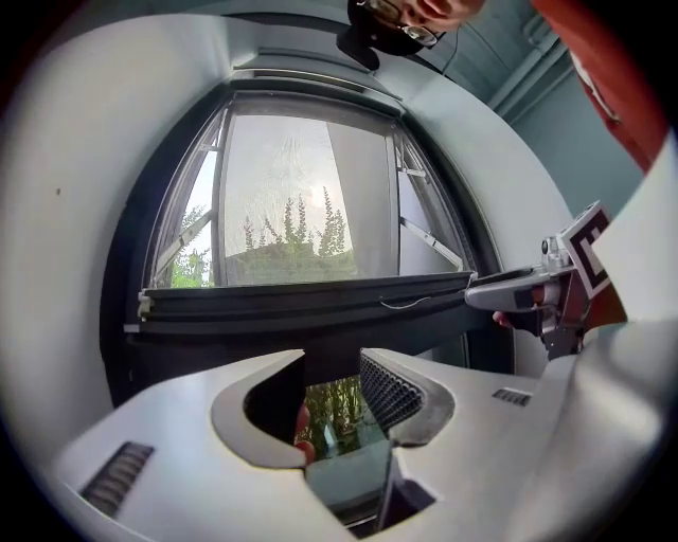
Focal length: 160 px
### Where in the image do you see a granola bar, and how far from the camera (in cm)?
I'd need a view that shows the granola bar, and this one doesn't.

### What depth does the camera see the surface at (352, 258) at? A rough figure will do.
62 cm

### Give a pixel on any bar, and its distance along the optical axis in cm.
(308, 308), 20 cm

